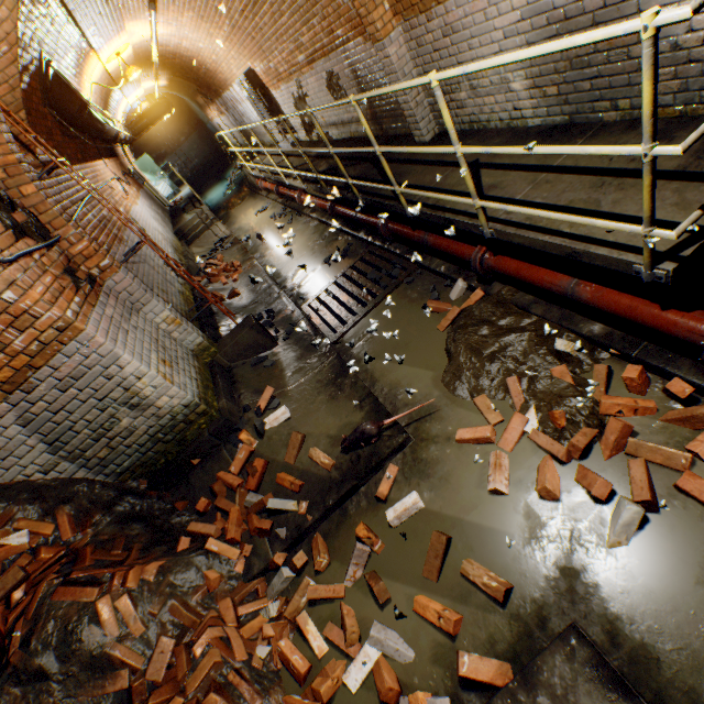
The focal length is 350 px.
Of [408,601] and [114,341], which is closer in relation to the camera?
[408,601]

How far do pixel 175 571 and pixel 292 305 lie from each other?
13.3 ft

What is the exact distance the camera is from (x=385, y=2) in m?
3.99

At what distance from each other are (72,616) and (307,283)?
17.1ft

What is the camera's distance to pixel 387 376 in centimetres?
401

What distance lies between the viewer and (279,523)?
11.1ft

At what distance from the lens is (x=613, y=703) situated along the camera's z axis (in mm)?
1717

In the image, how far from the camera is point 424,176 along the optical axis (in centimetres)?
435

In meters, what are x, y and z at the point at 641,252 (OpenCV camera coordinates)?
(1.76, -0.60, 2.14)

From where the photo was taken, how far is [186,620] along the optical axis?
9.41 feet

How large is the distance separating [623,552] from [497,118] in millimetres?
4270

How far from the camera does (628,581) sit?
2031 millimetres

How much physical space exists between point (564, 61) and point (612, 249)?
196 centimetres

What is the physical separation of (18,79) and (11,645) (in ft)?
20.2

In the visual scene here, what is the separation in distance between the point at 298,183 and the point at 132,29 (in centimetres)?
549

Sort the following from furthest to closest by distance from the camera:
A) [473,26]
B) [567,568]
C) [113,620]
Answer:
[473,26]
[113,620]
[567,568]

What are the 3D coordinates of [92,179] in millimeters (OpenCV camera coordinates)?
(-5143, -3418, 6988)

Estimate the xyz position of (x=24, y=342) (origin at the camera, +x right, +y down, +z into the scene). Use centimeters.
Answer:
(-267, -8, 287)

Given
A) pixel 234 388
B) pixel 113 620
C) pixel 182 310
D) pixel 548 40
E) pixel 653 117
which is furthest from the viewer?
pixel 182 310

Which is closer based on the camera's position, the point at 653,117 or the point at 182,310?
the point at 653,117

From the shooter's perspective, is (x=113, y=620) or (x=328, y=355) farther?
(x=328, y=355)

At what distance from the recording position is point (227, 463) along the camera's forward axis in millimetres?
3939

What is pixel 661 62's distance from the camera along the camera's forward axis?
2502 mm
